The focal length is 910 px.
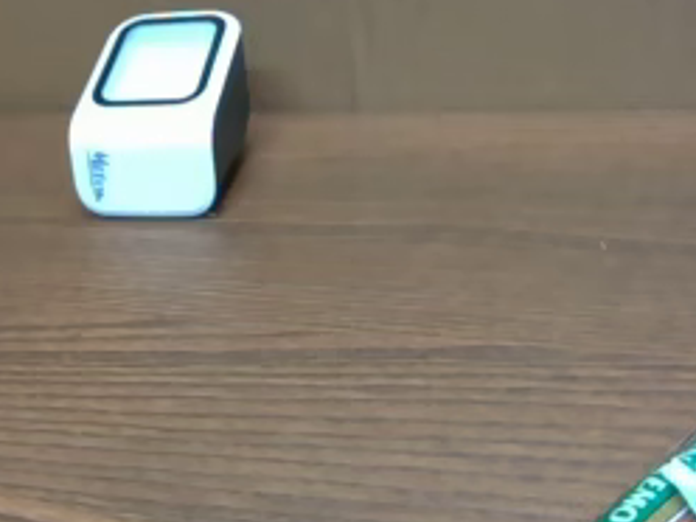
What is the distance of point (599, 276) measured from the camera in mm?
446

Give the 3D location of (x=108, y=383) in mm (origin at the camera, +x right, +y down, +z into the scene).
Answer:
(-108, 54, 403)

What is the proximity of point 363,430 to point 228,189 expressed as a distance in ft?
0.766

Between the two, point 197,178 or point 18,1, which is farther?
point 18,1

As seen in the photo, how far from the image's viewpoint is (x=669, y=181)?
517 mm

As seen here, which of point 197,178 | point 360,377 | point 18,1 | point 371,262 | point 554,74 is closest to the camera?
point 360,377

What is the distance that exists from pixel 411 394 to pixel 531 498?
7.0cm

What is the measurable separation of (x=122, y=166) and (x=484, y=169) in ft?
0.700

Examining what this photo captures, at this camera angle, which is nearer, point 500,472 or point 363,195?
point 500,472

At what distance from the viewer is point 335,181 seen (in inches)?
21.72

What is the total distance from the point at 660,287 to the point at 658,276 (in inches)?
0.41

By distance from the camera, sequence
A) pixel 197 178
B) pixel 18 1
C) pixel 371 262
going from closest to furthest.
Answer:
1. pixel 371 262
2. pixel 197 178
3. pixel 18 1

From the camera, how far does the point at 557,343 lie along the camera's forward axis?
1.328ft

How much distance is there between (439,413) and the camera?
0.374 metres

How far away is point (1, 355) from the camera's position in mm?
428

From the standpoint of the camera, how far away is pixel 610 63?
59.1cm

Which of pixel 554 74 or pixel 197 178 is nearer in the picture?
pixel 197 178

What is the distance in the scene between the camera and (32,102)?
28.12 inches

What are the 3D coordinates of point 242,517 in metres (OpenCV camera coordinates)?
(-0.039, 0.092, 0.334)

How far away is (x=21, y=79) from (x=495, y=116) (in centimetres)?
37.6

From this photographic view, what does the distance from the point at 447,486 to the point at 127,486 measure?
120 millimetres

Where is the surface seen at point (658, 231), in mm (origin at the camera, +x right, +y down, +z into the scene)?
(154, -16, 476)

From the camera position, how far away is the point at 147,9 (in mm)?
644
